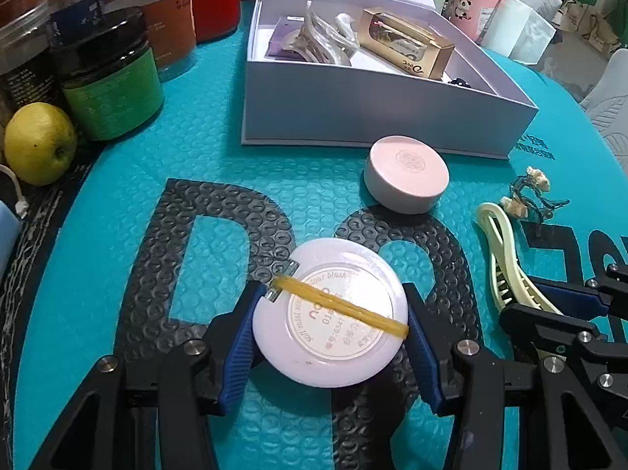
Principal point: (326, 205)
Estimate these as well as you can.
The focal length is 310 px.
Prompt: With axes x right, y down, z forward, give the vector in millimeters that goes from the camera to the flat round white compact.
Response: [1, 36, 97]

Prompt: What is the camera-relative position of the round pink-topped jar, in millimeters, with the axes x right, y down, z forward?
Response: [45, -20, 166]

